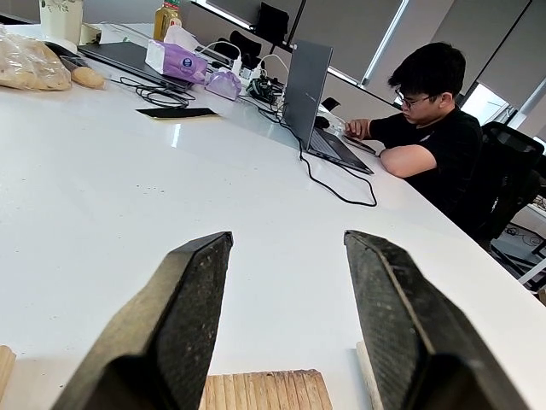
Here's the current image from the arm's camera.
Is it more than 40 mm from the camera to pixel (196, 373)?
Yes

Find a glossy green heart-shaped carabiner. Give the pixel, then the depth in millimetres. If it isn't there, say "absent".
absent

Looking at this photo, what's the depth of pixel (139, 274)?
Looks like 206 mm.

